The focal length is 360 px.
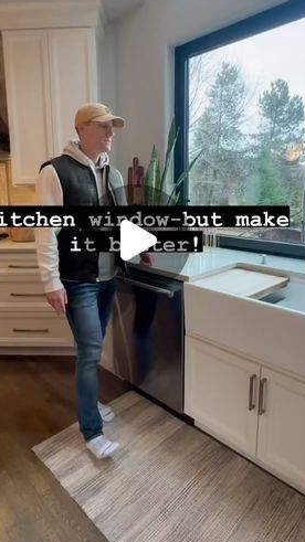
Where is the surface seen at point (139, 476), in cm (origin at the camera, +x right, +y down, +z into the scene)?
(-6, 84, 155)

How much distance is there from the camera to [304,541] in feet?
4.24

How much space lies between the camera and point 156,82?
2.23 meters

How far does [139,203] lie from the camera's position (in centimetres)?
228

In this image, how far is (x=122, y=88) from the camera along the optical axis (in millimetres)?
2428

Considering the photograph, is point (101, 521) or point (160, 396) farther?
point (160, 396)

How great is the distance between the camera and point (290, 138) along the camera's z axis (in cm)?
184

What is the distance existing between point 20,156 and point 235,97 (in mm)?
1424

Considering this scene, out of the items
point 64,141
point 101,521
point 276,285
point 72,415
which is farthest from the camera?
point 64,141

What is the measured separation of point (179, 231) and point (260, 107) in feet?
2.65

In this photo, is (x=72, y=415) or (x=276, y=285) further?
(x=72, y=415)

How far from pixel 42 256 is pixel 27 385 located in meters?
1.10

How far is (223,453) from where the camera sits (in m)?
1.68

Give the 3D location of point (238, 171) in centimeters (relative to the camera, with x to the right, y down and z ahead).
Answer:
(50, -59, 208)

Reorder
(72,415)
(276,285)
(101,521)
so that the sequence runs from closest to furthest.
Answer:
(101,521) < (276,285) < (72,415)

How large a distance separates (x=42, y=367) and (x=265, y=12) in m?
2.44

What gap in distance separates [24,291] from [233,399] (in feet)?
4.83

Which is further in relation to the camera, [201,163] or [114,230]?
[201,163]

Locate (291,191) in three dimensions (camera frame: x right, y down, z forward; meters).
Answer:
(0.73, -0.43, 1.89)

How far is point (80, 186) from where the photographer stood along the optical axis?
4.71 feet

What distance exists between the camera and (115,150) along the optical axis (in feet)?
8.37

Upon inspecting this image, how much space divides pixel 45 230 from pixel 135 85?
1491mm

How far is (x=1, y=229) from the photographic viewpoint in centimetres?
275
